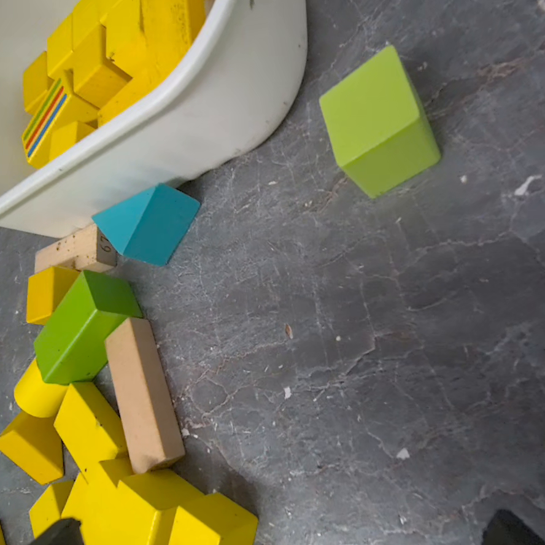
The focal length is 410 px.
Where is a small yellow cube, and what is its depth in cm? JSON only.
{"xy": [61, 491], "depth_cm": 24.6}
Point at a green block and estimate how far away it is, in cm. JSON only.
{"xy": [375, 118], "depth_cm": 13.9}
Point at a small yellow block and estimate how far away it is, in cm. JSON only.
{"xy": [212, 537], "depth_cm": 16.3}
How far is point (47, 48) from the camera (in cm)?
31.1
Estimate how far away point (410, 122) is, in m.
0.132
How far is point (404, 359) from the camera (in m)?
0.154
